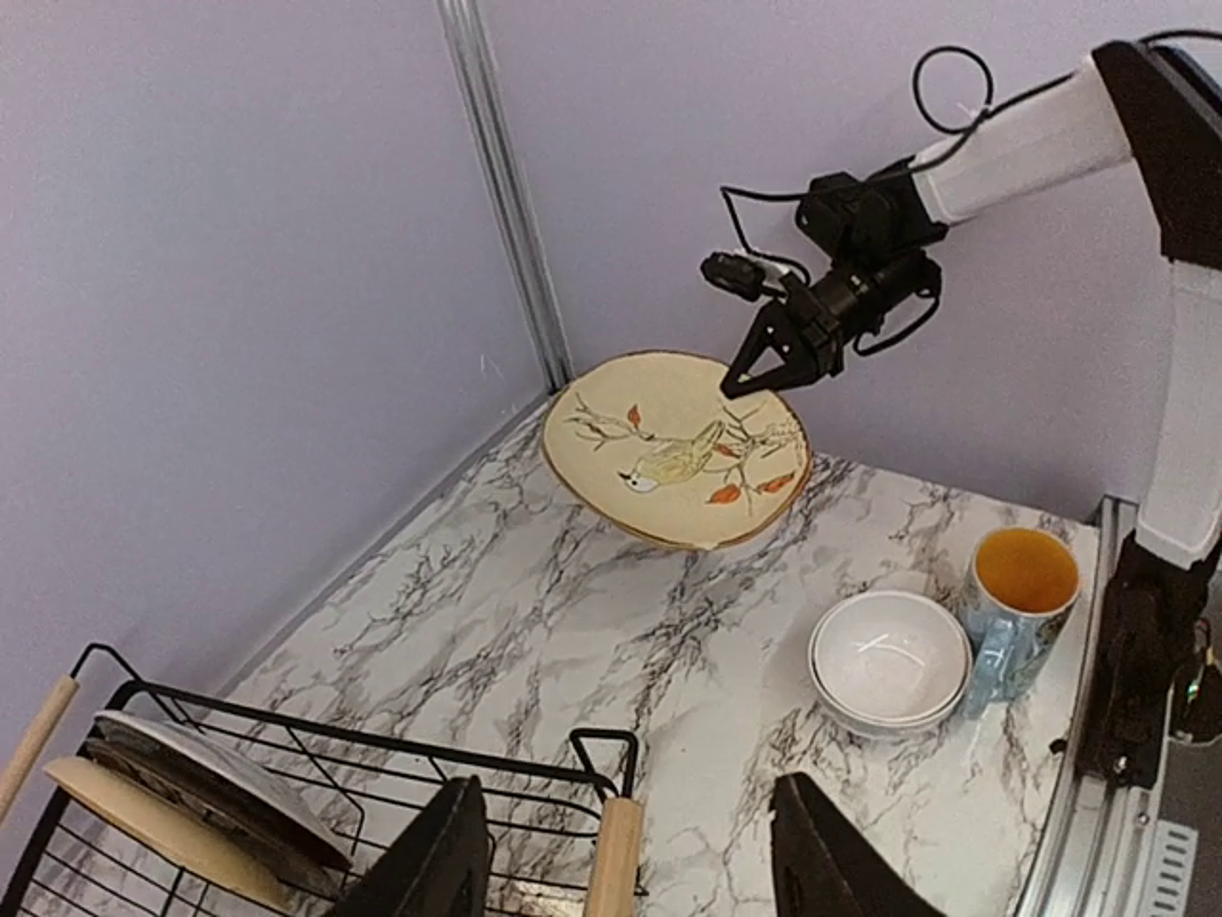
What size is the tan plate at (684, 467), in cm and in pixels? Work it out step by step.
Real span ≈ 19.1 cm
Edges: (568, 386), (783, 509)
Apparent span = sqrt((783 - 568)^2 + (509 - 386)^2) = 248 px
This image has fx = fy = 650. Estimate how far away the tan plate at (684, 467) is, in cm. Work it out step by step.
Distance = focal length * real span / apparent span = 650 * 19.1 / 248 = 50.1 cm
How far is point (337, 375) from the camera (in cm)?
64.5
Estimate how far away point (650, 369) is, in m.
0.530
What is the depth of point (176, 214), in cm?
45.3
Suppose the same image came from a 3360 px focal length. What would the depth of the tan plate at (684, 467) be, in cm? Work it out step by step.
Distance = focal length * real span / apparent span = 3360 * 19.1 / 248 = 258.8 cm
